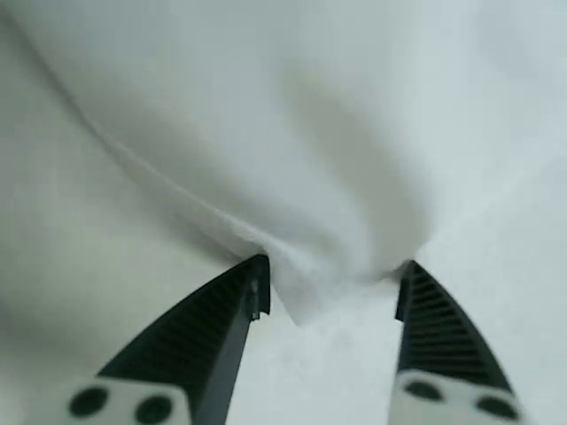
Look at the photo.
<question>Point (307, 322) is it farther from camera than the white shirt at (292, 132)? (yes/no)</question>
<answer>Yes</answer>
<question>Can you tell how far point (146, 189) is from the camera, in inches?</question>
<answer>4.3 in</answer>
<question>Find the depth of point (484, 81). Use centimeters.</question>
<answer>9.5 cm</answer>
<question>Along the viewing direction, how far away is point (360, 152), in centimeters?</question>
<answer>10.4 cm</answer>
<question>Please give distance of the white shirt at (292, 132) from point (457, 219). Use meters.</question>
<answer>0.051 m</answer>
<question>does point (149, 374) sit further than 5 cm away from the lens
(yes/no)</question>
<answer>Yes</answer>
